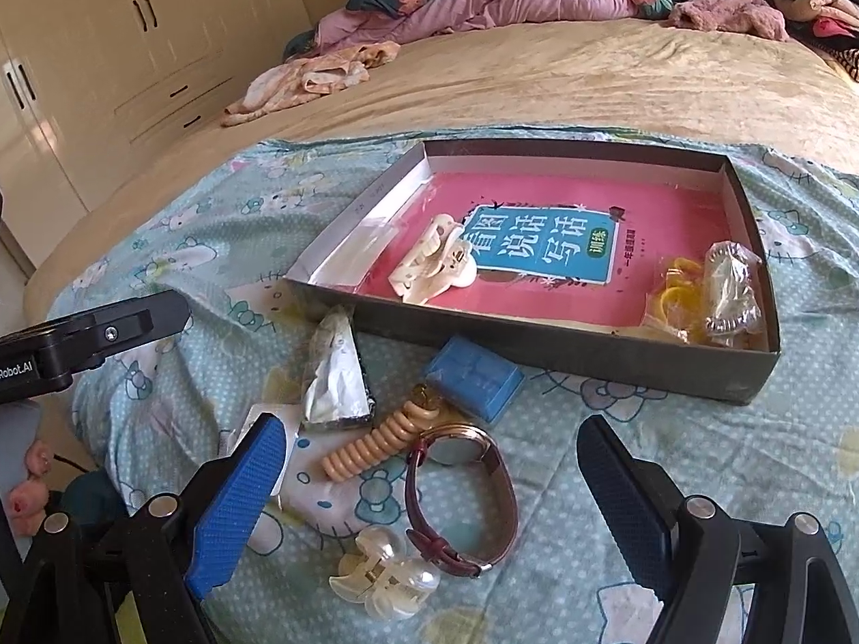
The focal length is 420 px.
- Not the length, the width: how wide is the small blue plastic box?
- 4.4 cm
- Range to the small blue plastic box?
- 20.3 cm
